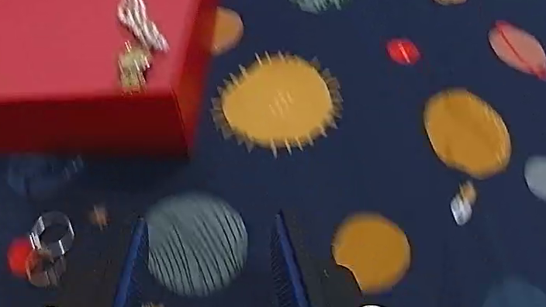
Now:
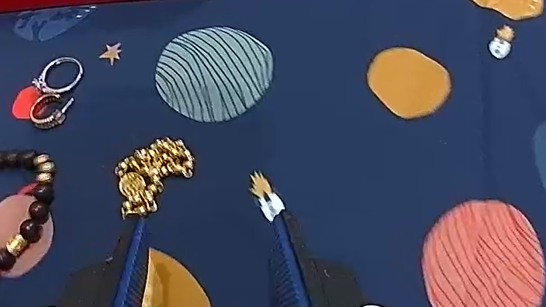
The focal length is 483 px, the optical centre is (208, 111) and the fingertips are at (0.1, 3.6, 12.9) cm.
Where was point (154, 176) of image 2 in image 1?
out of view
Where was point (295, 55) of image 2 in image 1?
[268, 219]
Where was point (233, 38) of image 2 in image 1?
[210, 209]
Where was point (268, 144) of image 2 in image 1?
out of view
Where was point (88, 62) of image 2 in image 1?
[78, 224]
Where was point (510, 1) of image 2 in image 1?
[477, 154]
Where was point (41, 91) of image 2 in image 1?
[35, 247]
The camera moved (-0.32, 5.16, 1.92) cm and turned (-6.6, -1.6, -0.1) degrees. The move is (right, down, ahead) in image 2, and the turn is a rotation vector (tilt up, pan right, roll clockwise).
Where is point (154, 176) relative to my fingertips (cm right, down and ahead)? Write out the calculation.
In image 1: out of view, so can't triangulate
Estimated depth ≈ 17.7 cm
Right of the camera = (x - centre x) * depth / focal length = (154 - 208) * 17.7 / 483 = -2.0 cm
Down from the camera = (y - centre y) * depth / focal length = (176 - 111) * 17.7 / 483 = 2.4 cm
From the fingertips = (right, down, depth) - fingertips = (-2.0, 2.4, 17.7) - (0.1, 3.6, 12.9) = (-2.1, -1.2, 4.8) cm
Between the fingers? no
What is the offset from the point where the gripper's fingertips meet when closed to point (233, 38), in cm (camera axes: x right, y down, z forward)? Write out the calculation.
In image 1: (210, 209)
Lens distortion: small
Without the rotation = (210, 209) rotated by (6.6, 1.6, 0.1) degrees = (223, 152)
Disparity in y = 152 - 38 = 114 px
Pixels from centre = 152 - 111 = 41 px
Depth = (focal length * move down - pixels from centre * move ahead) / disparity = (483 * 5.16 - 41 * 1.92) / 114 = (2492.28 - 78.72) / 114 = 2413.56 / 114 = 21.2 cm
Right of the camera = (x - centre x) * depth / focal length = (233 - 208) * 21.2 / 483 = 1.1 cm
Down from the camera = (y - centre y) * depth / focal length = (38 - 111) * 21.2 / 483 = -3.2 cm
From the fingertips = (right, down, depth) - fingertips = (1.1, -3.2, 21.2) - (0.1, 3.6, 12.9) = (1.0, -6.8, 8.3) cm
Between the fingers? no
